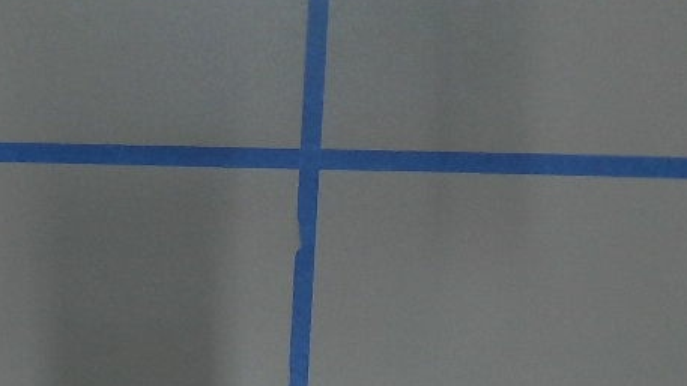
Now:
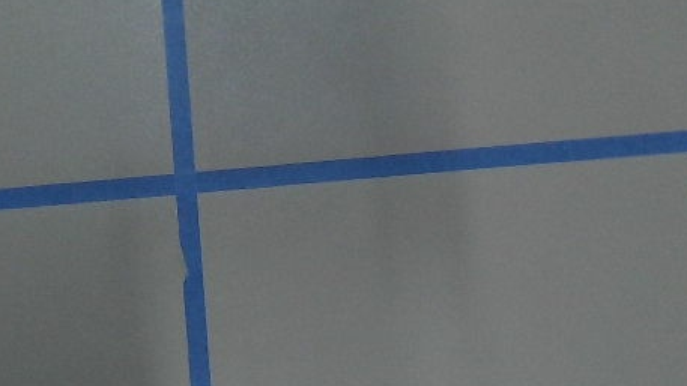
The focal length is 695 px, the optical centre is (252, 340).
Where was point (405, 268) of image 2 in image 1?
[510, 263]
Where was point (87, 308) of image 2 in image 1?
[202, 267]
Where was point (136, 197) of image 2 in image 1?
[260, 166]
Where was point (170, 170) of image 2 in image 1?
[296, 145]
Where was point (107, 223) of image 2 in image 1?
[230, 188]
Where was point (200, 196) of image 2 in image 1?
[322, 171]
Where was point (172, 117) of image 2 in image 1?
[304, 93]
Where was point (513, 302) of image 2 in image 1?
[611, 309]
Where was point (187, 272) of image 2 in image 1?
[299, 244]
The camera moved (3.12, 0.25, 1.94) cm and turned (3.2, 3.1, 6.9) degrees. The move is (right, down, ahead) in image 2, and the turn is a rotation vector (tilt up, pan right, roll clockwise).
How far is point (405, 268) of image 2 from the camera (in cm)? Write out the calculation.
Same point in image 1: (510, 263)
Lens distortion: small
Corrected for the turn = (510, 263) rotated by (-3.2, -3.1, -6.9) degrees = (458, 276)
Parallax in x = 458 − 405 = 53 px
Pixels from centre = 458 − 252 = 206 px
Depth = (focal length × move right − pixels from centre × move ahead) / parallax = (695 × 3.12 − 206 × 1.94) / 53 = (2168.4 − 399.64) / 53 = 1768.76 / 53 = 33.4 cm
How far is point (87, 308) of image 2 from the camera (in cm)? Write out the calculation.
Same point in image 1: (202, 267)
Lens distortion: small
Corrected for the turn = (202, 267) rotated by (-3.2, -3.1, -6.9) degrees = (158, 314)
Parallax in x = 158 − 87 = 71 px
Pixels from centre = 158 − 252 = -94 px
Depth = (focal length × move right − pixels from centre × move ahead) / parallax = (695 × 3.12 − (-94) × 1.94) / 71 = (2168.4 − (-182.36)) / 71 = 2350.76 / 71 = 33.1 cm
